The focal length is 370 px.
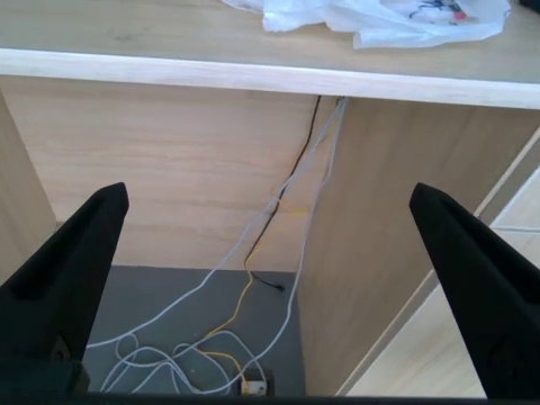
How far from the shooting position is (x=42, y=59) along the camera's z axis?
0.804 ft

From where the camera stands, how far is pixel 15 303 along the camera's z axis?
75 mm

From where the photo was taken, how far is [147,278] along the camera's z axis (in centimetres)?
119.7

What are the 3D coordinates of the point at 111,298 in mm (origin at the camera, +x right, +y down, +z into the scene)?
(-503, 308, 1142)

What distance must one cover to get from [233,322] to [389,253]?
682 mm

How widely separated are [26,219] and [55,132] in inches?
9.46

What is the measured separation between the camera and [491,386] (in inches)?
3.69

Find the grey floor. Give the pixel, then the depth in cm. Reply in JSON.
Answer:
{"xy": [155, 286], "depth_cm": 118.3}

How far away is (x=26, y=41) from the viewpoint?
254 mm

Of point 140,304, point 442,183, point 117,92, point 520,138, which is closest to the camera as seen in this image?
point 520,138

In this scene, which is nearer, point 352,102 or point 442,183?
point 442,183

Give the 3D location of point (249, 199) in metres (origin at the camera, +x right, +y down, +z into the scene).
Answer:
(-0.059, -0.006, 1.036)

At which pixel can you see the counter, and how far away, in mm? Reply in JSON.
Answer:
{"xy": [110, 56], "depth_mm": 247}

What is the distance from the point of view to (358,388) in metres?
0.730

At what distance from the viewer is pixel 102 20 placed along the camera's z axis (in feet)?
0.939

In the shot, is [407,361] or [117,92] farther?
[117,92]

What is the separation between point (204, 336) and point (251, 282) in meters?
0.230

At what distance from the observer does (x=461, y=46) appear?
294 millimetres

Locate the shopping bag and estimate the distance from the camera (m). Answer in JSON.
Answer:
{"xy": [379, 17], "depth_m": 0.255}

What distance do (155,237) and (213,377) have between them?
0.447 meters
